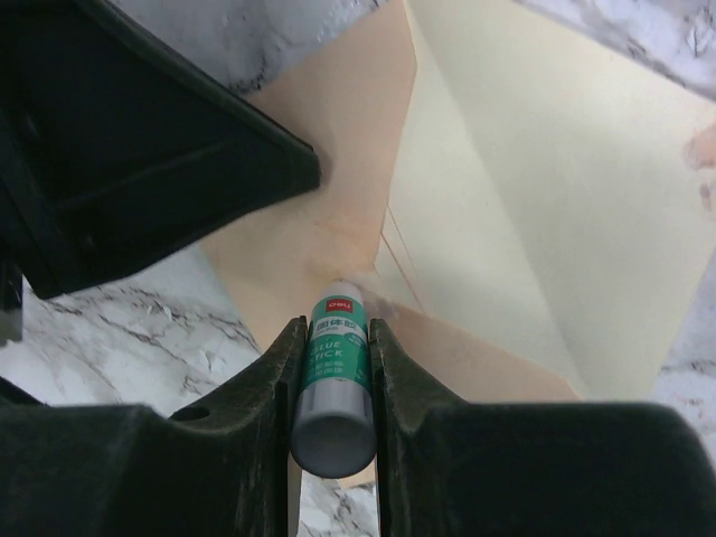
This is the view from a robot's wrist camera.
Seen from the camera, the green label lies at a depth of 12 centimetres.
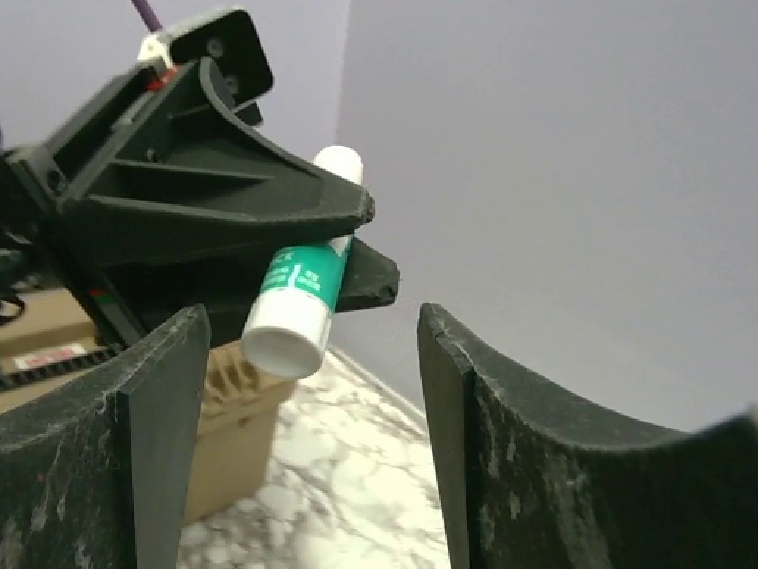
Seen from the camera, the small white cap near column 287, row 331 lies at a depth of 13 centimetres.
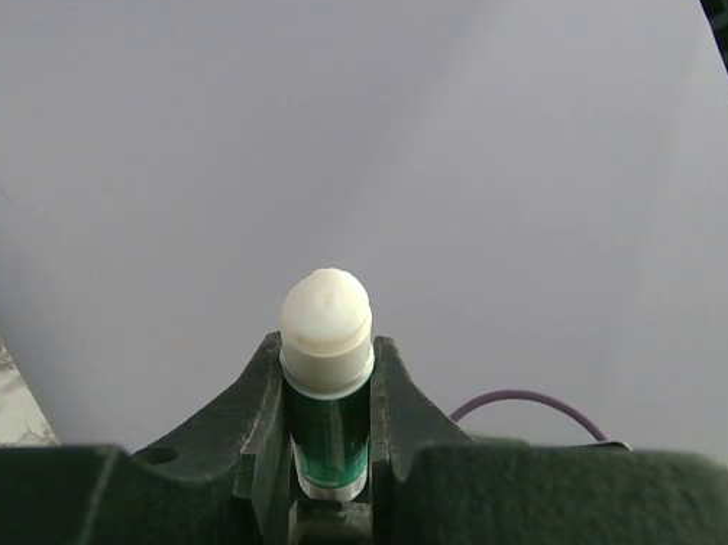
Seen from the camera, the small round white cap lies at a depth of 11 centimetres.
